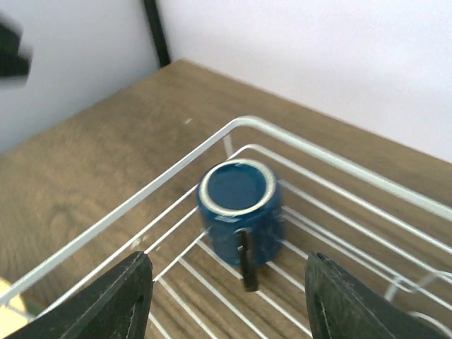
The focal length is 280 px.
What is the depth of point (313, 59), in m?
0.44
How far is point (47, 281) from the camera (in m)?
0.32
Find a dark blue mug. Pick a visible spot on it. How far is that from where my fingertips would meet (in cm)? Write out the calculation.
Where the fingertips would meet: at (229, 268), depth ≈ 9.5 cm
Dark blue mug: at (239, 191), depth ≈ 26.2 cm
Forward = object depth - fingertip depth = 26.2 - 9.5 = 16.7 cm
Right of the fingertips ≈ 1.2 cm
Down from the fingertips ≈ -1.4 cm
Straight-line distance = sqrt(forward^2 + right^2 + down^2) = sqrt(16.7^2 + 1.2^2 + (-1.4)^2) = 16.8 cm
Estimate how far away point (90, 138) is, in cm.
50.5
